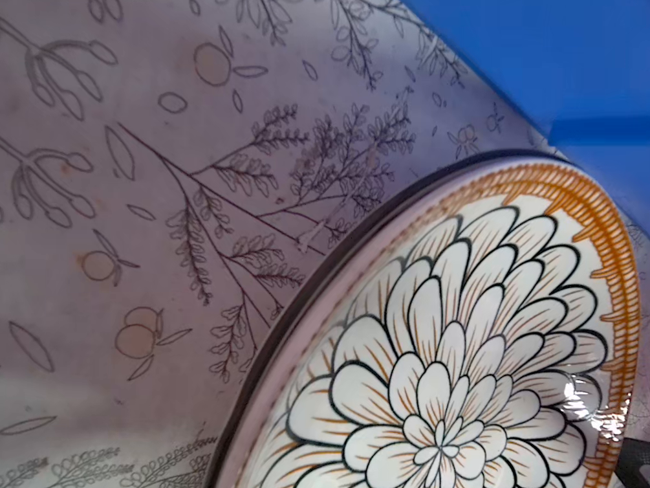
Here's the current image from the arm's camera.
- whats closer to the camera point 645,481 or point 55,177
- point 55,177
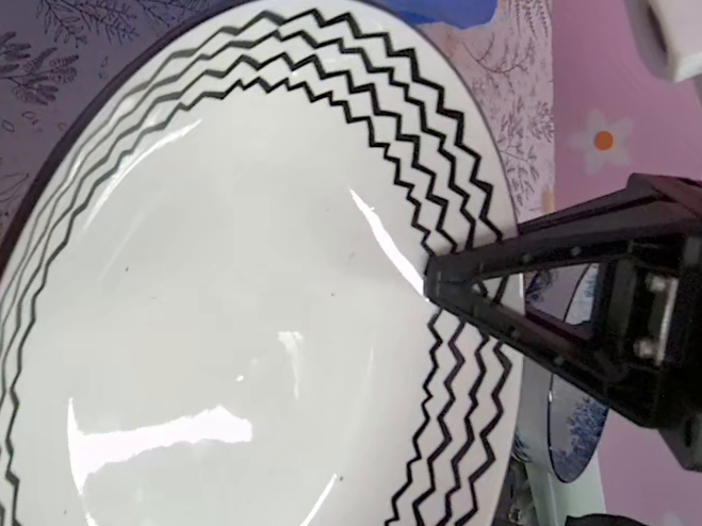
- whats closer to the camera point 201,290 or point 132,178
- point 132,178
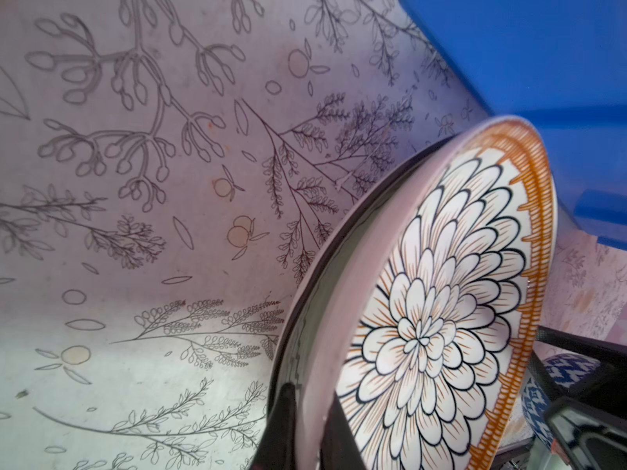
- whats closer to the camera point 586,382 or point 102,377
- point 102,377
